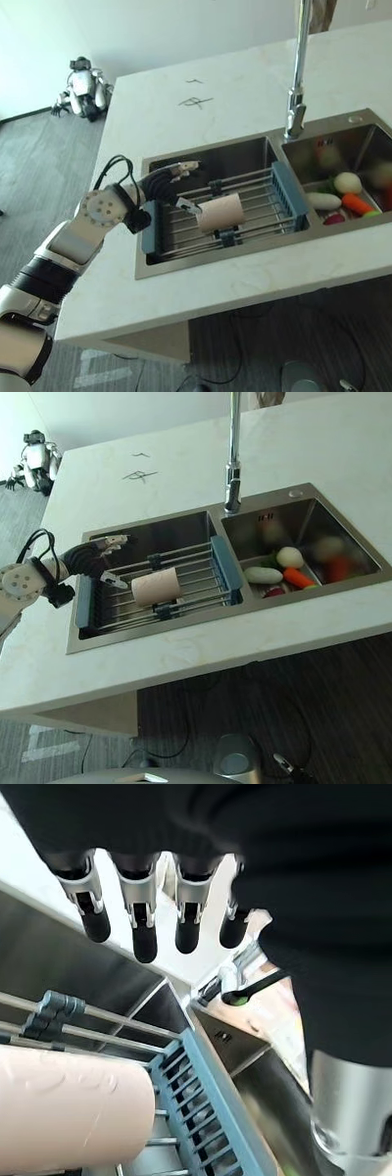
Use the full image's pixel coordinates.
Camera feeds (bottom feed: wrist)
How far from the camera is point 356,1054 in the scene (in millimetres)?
63

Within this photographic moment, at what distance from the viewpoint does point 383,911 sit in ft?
0.160

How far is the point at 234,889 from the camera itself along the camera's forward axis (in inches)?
2.53

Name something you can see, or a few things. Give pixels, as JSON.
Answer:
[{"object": "cup", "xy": [47, 1109]}]

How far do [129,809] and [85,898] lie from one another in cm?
9.4

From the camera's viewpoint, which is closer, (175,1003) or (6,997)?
(6,997)

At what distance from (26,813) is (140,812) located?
1.01 inches

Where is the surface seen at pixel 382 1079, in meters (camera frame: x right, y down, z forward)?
(0.039, 0.021, 0.064)

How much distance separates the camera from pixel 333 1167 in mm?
83

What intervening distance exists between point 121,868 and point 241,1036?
527mm

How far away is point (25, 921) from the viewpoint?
0.362 m

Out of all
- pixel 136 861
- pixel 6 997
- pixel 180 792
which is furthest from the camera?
pixel 6 997

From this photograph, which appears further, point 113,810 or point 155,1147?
point 155,1147

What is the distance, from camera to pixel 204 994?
0.536m

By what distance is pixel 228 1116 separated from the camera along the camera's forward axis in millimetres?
291

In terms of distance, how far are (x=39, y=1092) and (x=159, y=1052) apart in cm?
23.5

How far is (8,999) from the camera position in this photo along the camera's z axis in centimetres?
25.1

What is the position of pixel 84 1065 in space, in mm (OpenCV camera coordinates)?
(-74, 57, 199)
